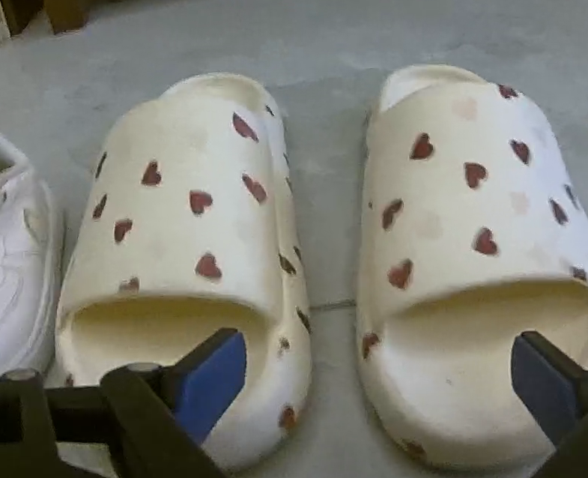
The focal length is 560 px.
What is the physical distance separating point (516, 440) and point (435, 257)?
0.225ft

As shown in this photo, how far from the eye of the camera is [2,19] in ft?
1.793

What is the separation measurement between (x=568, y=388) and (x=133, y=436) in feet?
0.244

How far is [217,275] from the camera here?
19.3cm

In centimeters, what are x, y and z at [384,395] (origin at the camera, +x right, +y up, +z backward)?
(3.0, -5.4, -18.7)

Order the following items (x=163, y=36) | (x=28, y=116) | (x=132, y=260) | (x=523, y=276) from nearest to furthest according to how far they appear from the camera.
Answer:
(x=523, y=276), (x=132, y=260), (x=28, y=116), (x=163, y=36)

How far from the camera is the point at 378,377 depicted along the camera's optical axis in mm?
189

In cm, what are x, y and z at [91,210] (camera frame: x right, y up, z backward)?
(-8.6, 1.1, -22.7)

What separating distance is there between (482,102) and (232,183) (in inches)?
3.97

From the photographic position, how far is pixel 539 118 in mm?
211

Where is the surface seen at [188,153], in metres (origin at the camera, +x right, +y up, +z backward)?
(-0.041, 0.032, -0.212)

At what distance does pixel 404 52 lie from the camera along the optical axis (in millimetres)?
415

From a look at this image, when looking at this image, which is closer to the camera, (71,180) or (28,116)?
(71,180)

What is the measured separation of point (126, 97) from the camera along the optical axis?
41.3 centimetres

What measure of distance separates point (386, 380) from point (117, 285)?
101mm

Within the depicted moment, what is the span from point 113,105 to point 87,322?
0.805 ft

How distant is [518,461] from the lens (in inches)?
7.00

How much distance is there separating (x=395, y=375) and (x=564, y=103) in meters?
0.262

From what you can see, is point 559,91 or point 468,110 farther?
point 559,91

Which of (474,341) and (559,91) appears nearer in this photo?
(474,341)

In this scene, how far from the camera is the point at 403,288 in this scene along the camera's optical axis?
0.187m

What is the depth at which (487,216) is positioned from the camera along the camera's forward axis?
184 millimetres

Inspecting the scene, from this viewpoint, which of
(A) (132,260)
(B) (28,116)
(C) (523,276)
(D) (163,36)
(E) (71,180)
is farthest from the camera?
(D) (163,36)
